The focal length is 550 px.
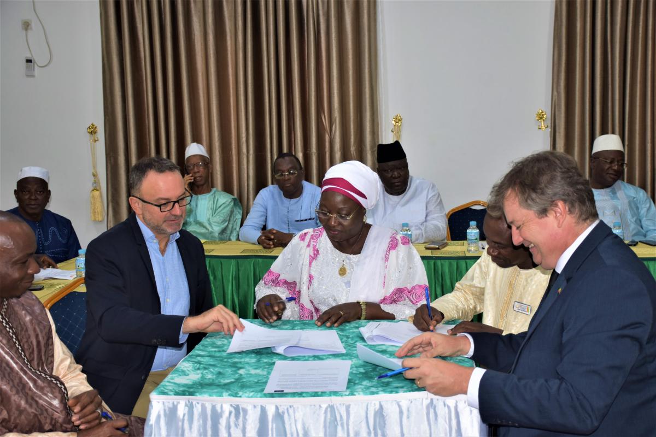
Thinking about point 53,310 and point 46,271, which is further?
point 46,271

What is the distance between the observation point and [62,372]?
2084 millimetres

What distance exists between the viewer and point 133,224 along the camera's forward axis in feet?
8.46

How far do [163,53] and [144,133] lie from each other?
0.97 meters

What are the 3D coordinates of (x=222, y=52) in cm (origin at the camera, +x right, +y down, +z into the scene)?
(-124, -196, 652)

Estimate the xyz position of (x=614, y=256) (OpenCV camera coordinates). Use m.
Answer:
(0.78, 0.10, 1.49)

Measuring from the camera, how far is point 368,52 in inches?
248

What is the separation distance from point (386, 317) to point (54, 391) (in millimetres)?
1417

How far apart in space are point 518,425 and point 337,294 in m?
1.46

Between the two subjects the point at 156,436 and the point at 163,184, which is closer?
the point at 156,436

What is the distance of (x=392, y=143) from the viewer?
17.5ft

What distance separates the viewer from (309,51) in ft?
20.7

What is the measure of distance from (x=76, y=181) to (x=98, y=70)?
1428mm

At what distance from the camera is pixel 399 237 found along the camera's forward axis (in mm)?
2951

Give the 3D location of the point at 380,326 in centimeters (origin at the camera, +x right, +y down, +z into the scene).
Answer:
(21, 44, 224)

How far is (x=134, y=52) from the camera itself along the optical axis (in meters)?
6.57

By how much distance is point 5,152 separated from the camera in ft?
23.1

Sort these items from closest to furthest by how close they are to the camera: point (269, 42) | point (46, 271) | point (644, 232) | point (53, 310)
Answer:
point (53, 310) → point (46, 271) → point (644, 232) → point (269, 42)

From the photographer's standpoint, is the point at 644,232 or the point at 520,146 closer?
the point at 644,232

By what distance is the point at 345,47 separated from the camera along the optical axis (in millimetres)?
6328

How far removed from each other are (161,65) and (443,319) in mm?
5266

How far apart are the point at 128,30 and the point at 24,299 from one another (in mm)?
5249

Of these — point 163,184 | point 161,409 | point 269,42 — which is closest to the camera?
point 161,409
